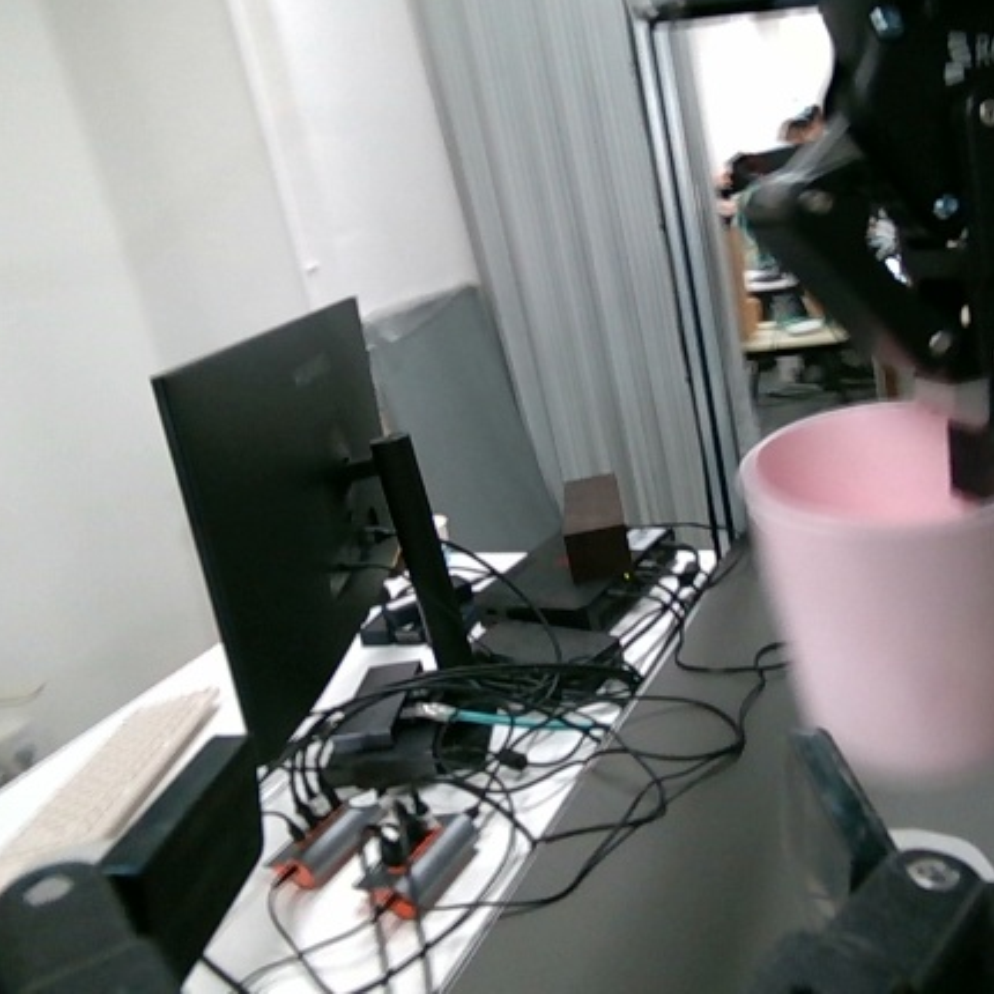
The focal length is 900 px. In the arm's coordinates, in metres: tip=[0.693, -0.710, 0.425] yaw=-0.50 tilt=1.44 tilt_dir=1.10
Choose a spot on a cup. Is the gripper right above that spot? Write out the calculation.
Cup: pixel (898, 592)
Where the gripper would land: below the picture
Offset right in the picture ≈ 0.097 m
Offset up in the picture ≈ 0.086 m
Picture right, in the arm's axes = (cos(yaw), sin(yaw)) = (cos(-0.50), sin(-0.50)) = (0.878, -0.479)
Picture up, in the arm's axes = (-sin(yaw), cos(yaw)) = (0.479, 0.878)
Move = offset right × picture right + offset up × picture up = 0.097 × (0.878, -0.479) + 0.086 × (0.479, 0.878) = (0.126, 0.029) m
Target = tip + move = (0.693, -0.710) + (0.126, 0.029) = (0.819, -0.681) m
Distance to move = √(0.126² + 0.029²) = 0.129 m
Lined up (within 0.02 m)? 0.129 ≥ 0.02, so no
